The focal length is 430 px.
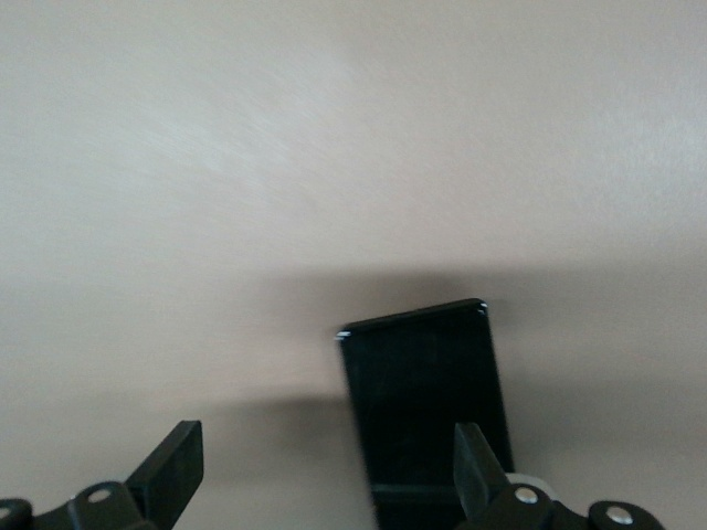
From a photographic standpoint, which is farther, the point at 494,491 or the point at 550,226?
the point at 550,226

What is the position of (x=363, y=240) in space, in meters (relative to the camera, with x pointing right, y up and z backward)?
(0.003, 0.013, -0.194)

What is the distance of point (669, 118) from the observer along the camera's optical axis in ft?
0.634

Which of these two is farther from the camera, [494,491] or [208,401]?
[208,401]

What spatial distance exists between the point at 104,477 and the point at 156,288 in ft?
0.318

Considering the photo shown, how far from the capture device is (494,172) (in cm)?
19.4

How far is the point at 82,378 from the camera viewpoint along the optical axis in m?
0.199

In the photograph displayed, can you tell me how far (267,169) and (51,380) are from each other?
14.1 centimetres

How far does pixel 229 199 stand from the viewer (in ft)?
0.628

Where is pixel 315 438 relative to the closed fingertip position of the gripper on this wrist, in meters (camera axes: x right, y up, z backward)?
(-0.010, -0.019, -0.041)

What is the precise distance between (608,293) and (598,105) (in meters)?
0.086

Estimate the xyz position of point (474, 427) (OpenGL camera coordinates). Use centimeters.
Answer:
(3.9, -5.2, -14.1)

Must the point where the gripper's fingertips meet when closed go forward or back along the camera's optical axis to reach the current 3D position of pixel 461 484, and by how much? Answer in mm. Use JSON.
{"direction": "back", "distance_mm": 26}

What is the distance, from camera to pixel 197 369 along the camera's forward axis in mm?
200

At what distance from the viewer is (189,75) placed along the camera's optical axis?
18.5 cm

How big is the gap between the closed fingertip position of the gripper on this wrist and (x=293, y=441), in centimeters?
5.0

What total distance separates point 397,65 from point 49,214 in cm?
16.8

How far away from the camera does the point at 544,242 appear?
0.198 metres

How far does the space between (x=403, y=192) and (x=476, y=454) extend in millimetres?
113

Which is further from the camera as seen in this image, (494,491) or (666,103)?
(666,103)

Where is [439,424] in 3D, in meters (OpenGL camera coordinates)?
(0.036, -0.069, -0.189)

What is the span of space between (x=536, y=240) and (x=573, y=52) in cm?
8.4

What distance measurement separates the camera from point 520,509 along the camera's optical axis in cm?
9.9

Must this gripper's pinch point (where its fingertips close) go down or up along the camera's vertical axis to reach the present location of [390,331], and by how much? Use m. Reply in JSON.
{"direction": "up", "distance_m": 0.035}

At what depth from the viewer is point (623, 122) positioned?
19.2 cm
